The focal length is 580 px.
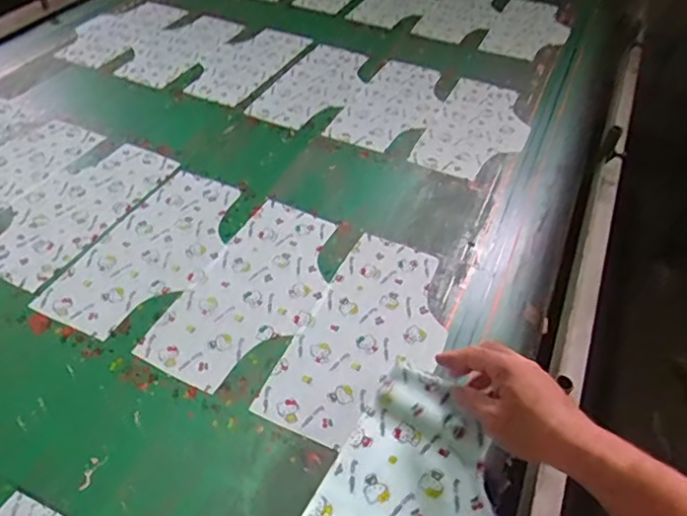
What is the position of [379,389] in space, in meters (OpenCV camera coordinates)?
(0.041, 0.149, 0.667)

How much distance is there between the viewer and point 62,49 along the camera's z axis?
1287 mm

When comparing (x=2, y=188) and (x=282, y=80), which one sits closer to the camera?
(x=2, y=188)

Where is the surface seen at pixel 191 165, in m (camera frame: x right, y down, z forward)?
(-0.263, -0.160, 0.993)

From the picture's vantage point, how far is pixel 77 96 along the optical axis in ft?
3.730

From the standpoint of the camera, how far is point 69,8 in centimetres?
149.9

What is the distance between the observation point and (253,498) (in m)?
0.582

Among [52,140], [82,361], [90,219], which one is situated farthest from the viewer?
[52,140]

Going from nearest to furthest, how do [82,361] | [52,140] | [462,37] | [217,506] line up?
[217,506]
[82,361]
[52,140]
[462,37]

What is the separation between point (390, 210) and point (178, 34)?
2.633 ft

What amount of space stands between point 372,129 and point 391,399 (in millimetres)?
595

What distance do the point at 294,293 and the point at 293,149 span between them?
0.357 meters

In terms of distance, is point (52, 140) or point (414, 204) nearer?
point (414, 204)

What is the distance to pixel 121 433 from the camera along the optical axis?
0.619 m

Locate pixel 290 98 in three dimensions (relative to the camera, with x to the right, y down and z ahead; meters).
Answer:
(-0.109, -0.326, 1.182)

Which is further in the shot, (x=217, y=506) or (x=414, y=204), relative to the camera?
(x=414, y=204)

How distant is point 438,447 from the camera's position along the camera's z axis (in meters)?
0.618

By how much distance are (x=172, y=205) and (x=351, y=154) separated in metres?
0.329

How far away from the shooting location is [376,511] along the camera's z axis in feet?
1.848

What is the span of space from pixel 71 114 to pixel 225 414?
73.8 centimetres

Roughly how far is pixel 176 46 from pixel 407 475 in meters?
1.111

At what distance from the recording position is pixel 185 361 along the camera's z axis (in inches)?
27.12

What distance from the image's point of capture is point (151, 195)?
2.990 ft
